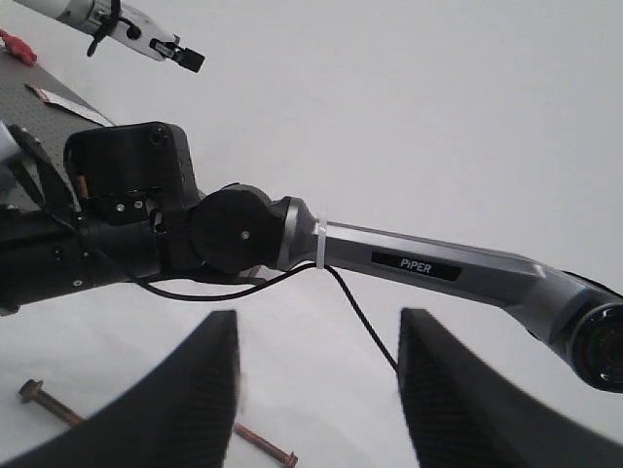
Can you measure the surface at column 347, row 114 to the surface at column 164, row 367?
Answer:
They're about 92.2 centimetres apart.
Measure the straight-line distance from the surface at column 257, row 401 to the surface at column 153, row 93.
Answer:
93.0 centimetres
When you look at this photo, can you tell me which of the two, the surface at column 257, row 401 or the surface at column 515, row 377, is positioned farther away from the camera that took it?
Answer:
The surface at column 515, row 377 is more distant.
